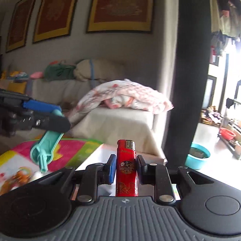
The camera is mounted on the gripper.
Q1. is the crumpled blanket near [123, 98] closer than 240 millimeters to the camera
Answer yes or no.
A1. No.

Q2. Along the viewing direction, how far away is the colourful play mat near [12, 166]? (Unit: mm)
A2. 321 millimeters.

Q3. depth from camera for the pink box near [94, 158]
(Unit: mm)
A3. 375 millimeters.

